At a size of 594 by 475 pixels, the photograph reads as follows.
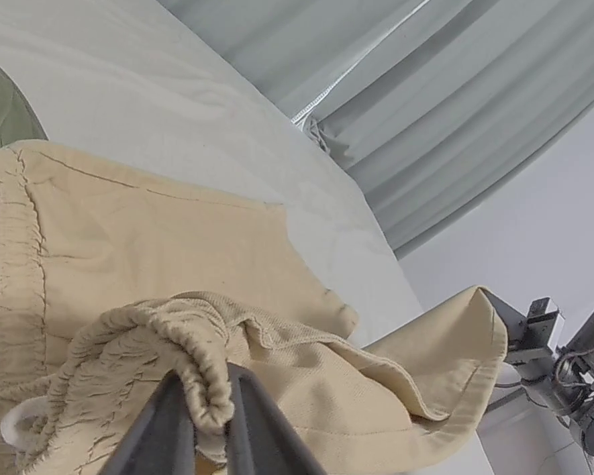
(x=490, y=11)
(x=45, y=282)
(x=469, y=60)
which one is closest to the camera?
(x=45, y=282)

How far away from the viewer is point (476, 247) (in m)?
2.200

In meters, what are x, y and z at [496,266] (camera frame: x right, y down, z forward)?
(1.256, 0.203, 2.141)

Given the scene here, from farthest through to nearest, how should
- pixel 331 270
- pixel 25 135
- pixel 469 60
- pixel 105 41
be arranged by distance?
pixel 469 60 > pixel 331 270 > pixel 105 41 > pixel 25 135

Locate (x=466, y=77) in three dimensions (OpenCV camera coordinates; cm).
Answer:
(79.5, -67.9, 144.4)

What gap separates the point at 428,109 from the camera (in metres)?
1.542

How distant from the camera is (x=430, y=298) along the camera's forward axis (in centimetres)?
227.6

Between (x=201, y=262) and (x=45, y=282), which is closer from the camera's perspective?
(x=45, y=282)

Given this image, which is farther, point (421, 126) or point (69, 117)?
point (421, 126)

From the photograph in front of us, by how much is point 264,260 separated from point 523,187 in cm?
225.8

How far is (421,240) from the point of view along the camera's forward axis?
2336 millimetres

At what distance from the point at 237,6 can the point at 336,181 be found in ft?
2.381

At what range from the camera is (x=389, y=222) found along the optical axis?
2083 mm

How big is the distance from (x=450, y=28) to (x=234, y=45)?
2.886 feet

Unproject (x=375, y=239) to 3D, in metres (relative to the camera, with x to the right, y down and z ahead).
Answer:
(0.288, 0.011, 1.303)

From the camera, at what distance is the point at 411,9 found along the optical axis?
1.141 metres

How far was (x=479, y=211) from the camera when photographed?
2216 millimetres

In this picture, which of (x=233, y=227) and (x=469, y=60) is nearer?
(x=233, y=227)

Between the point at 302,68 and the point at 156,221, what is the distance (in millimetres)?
1127

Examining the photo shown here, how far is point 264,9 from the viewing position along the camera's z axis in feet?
3.321

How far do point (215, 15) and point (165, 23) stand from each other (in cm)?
28.8

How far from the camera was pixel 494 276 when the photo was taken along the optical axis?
2.143 m

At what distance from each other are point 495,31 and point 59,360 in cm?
175.2
